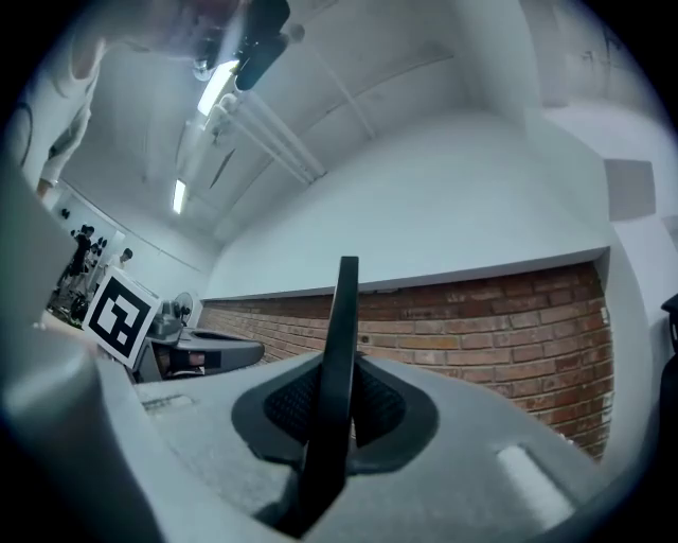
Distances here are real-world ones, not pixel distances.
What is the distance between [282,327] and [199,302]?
372.0 cm

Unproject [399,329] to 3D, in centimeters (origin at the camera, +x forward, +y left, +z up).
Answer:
(64.8, -25.6, -25.0)

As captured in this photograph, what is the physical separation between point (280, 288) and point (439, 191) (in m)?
1.13

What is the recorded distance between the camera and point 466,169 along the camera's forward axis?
0.62m

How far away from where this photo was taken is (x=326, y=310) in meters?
0.94

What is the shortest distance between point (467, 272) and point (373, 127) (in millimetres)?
1799

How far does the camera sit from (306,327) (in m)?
0.97

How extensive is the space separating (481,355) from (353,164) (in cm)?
167.0

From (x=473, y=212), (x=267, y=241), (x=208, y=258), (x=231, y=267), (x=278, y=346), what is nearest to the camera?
(x=473, y=212)

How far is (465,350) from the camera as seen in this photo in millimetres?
460

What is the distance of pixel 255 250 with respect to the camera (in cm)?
182.9

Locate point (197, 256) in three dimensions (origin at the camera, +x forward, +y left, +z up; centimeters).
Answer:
(335.1, 373.2, 40.2)

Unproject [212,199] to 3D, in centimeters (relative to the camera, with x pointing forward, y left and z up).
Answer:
(251.1, 253.4, 141.5)

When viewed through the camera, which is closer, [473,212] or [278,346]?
[473,212]

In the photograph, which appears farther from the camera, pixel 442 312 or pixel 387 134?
pixel 387 134

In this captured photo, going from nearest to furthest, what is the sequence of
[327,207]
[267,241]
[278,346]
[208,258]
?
1. [278,346]
2. [327,207]
3. [267,241]
4. [208,258]

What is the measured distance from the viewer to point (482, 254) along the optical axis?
1.469ft

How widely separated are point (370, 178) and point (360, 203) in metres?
0.26

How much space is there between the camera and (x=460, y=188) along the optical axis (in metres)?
0.60

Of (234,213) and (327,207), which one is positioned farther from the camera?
(234,213)

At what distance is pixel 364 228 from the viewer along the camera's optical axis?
856 mm

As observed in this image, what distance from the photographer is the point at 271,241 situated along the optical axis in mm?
1629

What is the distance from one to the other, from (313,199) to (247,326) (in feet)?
4.64
